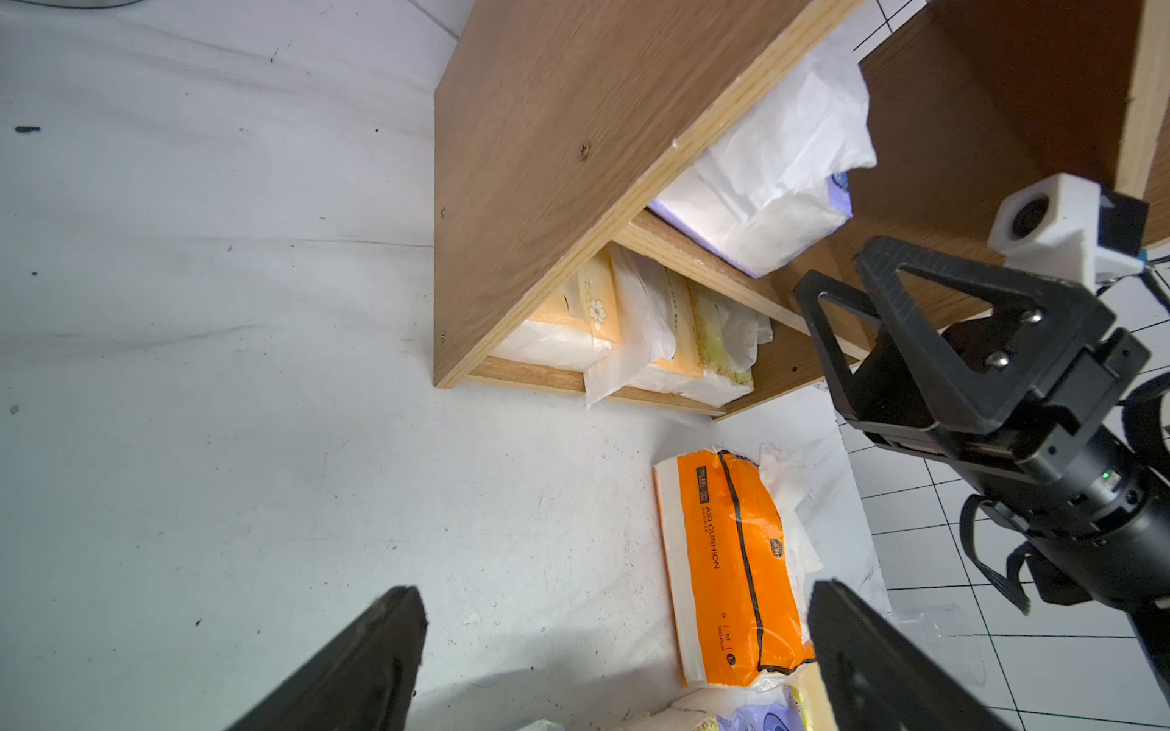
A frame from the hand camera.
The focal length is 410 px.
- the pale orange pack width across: 4 in
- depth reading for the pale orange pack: 11 in
